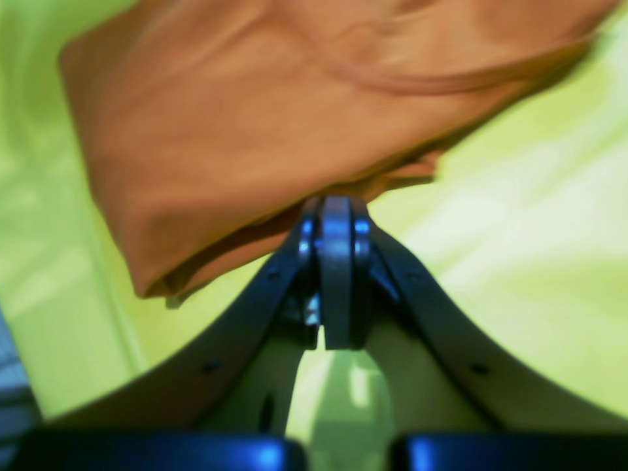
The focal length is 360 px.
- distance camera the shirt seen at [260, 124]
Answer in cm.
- 20.0 centimetres, roughly.
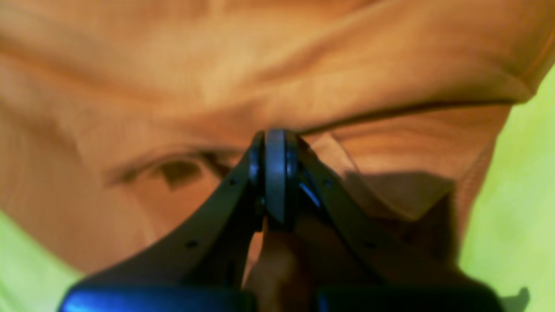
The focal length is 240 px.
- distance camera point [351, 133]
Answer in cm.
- 11.0 centimetres, roughly.
